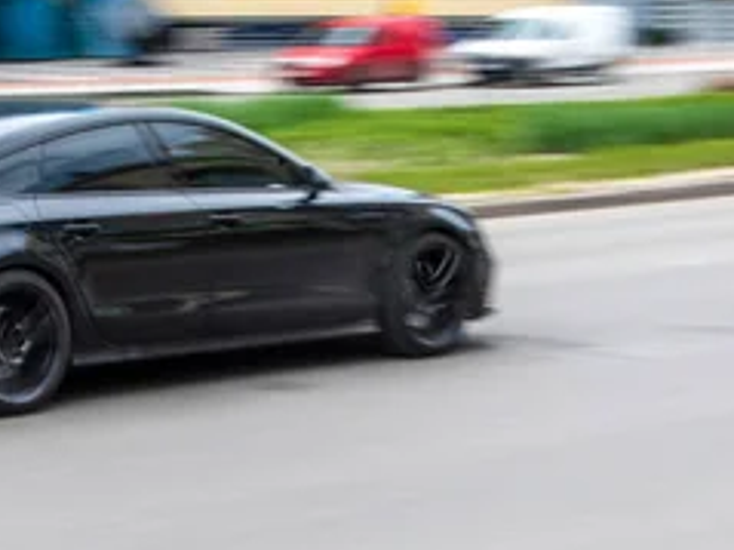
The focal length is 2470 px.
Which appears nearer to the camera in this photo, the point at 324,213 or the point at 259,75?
the point at 324,213

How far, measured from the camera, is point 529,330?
13.1 metres

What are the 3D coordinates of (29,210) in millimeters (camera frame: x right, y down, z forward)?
(-1416, -271, 10298)

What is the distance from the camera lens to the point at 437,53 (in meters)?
46.1

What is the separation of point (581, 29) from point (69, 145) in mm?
36669

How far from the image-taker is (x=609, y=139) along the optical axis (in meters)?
26.9

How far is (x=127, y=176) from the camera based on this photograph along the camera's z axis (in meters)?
10.8

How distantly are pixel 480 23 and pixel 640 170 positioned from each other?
40.0 metres

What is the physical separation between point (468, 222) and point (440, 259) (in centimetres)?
28

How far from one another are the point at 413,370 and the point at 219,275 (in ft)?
3.75

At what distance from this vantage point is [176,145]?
36.4 feet

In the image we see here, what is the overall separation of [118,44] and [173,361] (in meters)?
40.4

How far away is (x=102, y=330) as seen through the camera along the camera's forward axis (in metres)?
10.5

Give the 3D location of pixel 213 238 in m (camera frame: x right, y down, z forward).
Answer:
(-0.68, -0.16, 10.99)

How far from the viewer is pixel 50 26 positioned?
51.1 meters

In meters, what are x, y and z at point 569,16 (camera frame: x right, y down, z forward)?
(3.83, -4.88, 47.00)

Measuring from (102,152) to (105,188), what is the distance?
183 mm

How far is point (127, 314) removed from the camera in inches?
418

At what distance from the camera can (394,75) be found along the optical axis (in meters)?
44.2

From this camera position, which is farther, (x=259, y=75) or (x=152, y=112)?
(x=259, y=75)
